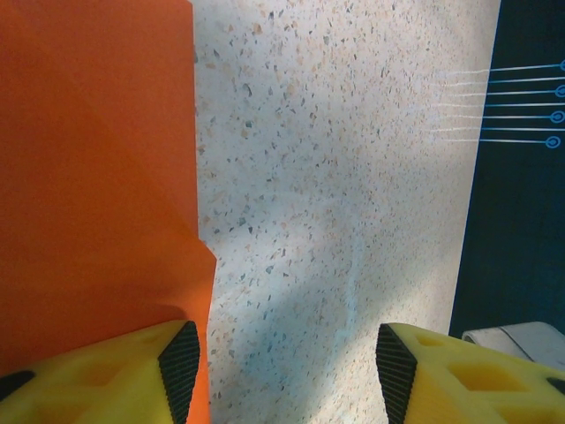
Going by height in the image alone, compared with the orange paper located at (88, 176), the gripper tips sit lower.
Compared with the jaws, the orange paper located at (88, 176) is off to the left.
